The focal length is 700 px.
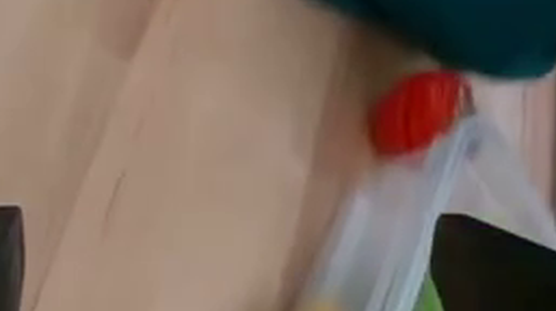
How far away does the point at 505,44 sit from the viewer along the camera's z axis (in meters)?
0.377

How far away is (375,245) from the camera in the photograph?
302 mm

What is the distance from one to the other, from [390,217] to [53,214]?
0.142m

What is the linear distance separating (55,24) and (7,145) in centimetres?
5.1

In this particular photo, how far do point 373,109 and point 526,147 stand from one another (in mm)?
199

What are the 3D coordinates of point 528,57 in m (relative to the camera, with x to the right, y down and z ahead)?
(0.129, -0.052, 0.393)

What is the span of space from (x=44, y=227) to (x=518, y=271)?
0.177 meters

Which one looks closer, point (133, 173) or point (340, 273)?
point (133, 173)

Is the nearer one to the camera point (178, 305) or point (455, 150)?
point (178, 305)

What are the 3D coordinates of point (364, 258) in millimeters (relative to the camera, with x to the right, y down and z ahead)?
(34, 42, 303)

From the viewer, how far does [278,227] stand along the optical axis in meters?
0.325

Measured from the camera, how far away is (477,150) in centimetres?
34.3

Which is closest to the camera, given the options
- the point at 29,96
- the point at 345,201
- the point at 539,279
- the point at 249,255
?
the point at 539,279

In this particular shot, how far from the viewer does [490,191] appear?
35.7 centimetres

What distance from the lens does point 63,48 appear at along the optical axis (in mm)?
250

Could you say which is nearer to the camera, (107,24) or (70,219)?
(70,219)

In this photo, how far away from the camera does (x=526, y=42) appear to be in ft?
1.259

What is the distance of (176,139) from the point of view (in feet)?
0.939

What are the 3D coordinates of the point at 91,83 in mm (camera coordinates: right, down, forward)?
(-70, -27, 257)

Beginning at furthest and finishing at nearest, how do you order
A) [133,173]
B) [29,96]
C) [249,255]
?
[249,255] > [133,173] > [29,96]

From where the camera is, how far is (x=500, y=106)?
528mm

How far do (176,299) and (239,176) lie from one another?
6.4 cm

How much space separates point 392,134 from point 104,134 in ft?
0.551
